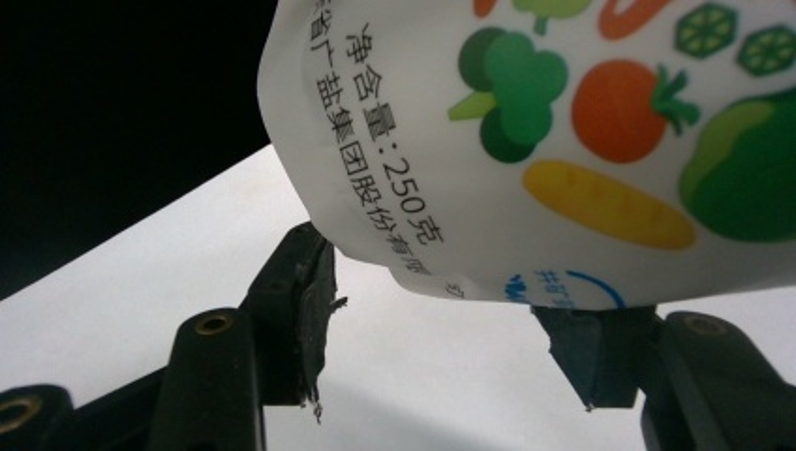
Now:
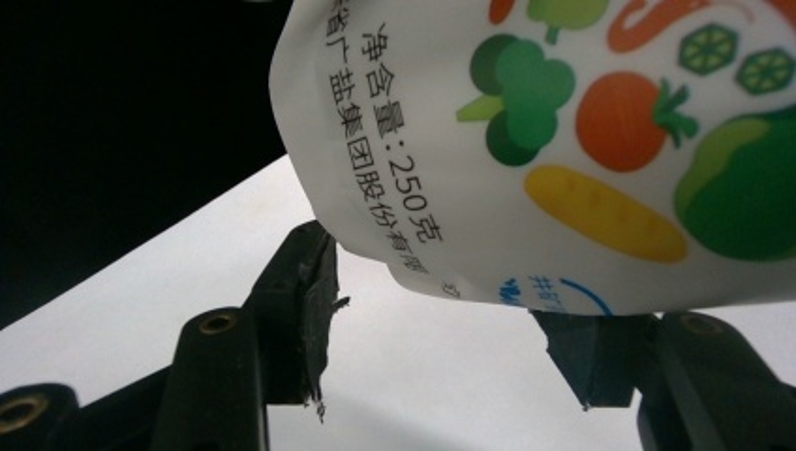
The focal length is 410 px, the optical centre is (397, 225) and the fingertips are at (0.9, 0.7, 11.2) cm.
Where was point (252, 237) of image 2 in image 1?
[245, 218]
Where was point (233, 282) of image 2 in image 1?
[227, 262]
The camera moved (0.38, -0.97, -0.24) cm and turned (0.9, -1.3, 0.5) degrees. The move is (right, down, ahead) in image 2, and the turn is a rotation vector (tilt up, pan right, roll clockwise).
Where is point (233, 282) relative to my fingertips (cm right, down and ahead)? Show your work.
Match in image 1: (227, 262)
Lens distortion: small, but the shift is too small to rely on once the turn is undone
Depth by eye ≈ 29.5 cm
Right of the camera = (x - centre x) * depth / focal length = (233 - 397) * 29.5 / 410 = -11.8 cm
Down from the camera = (y - centre y) * depth / focal length = (282 - 225) * 29.5 / 410 = 4.1 cm
From the fingertips = (right, down, depth) - fingertips = (-11.8, 4.1, 29.5) - (0.9, 0.7, 11.2) = (-12.7, 3.4, 18.3) cm
Would closing now pinch that exact spot? no
